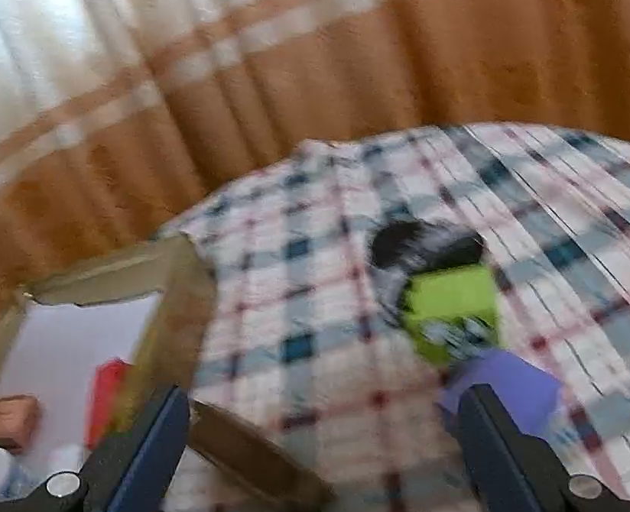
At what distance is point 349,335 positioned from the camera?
260 mm

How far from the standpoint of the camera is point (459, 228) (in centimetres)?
25.7

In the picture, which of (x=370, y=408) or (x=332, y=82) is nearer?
(x=370, y=408)

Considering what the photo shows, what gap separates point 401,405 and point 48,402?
24.6 cm

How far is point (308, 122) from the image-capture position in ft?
2.016

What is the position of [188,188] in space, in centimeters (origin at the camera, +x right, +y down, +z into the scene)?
(-18.6, -10.0, 67.2)

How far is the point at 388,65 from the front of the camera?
1.819 ft

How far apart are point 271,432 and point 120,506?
6.30 inches

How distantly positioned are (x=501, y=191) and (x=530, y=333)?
136mm

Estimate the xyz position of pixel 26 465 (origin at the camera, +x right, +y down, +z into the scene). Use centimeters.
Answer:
(-18.4, 13.2, 23.6)

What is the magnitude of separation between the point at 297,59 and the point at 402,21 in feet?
0.500

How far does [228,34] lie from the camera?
55.8cm

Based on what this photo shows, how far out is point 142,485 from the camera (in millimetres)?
78

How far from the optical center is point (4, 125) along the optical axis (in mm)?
639

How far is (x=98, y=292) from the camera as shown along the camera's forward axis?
0.371m

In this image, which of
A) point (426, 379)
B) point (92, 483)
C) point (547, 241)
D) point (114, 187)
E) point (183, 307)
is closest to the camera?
point (92, 483)

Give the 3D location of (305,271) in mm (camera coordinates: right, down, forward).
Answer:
(-7, 11, 329)

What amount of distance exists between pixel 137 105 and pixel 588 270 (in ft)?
1.969

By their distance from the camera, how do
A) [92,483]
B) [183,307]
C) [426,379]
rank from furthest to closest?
1. [183,307]
2. [426,379]
3. [92,483]

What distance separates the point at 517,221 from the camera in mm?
283

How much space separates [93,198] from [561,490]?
0.699 meters

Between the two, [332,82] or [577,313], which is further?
[332,82]

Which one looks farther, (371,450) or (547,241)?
(547,241)
